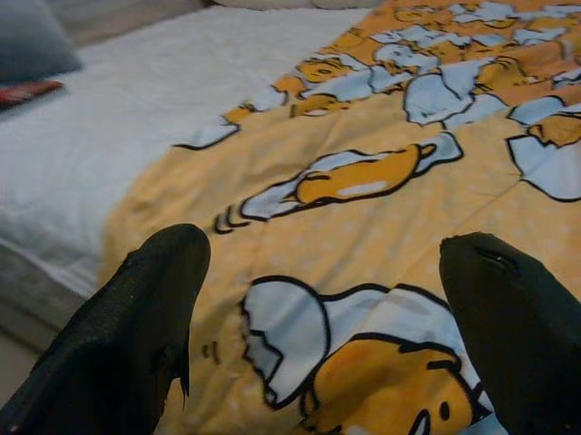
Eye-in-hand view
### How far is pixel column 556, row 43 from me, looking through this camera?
0.724 meters

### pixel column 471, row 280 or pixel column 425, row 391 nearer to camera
Pixel column 471, row 280

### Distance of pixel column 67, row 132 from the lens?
0.606 meters

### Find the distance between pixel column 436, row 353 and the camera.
0.275 meters

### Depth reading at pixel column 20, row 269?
0.545 meters

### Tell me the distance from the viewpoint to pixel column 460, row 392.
0.265 meters

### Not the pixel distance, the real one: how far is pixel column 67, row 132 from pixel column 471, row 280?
0.689 meters

